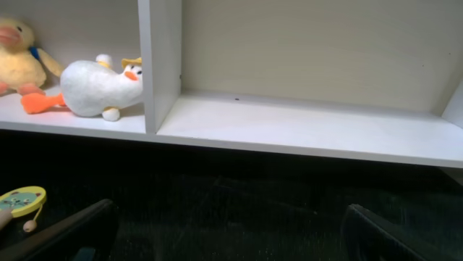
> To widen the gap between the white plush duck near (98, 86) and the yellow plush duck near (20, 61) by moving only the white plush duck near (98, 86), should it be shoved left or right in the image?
Right
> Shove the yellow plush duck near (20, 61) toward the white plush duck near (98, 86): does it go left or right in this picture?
Right
